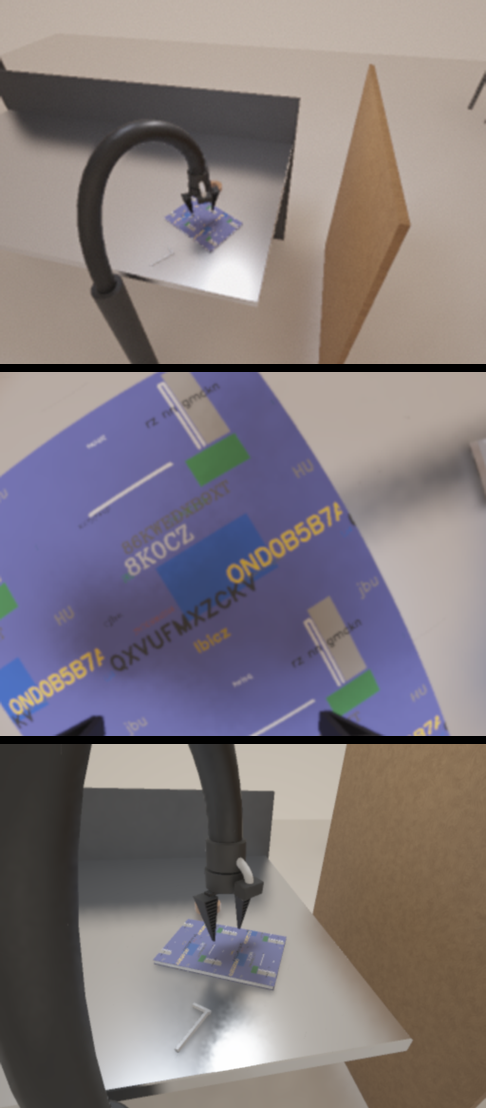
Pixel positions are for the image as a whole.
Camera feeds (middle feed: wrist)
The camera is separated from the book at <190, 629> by 5.4 inches.
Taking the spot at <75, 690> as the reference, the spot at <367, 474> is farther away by 0.9 inches.
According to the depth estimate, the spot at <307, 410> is 6.0 inches from the camera.
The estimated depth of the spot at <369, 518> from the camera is 6.1 inches.
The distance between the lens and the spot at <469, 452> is 6.4 inches.
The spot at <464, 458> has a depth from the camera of 6.3 inches.
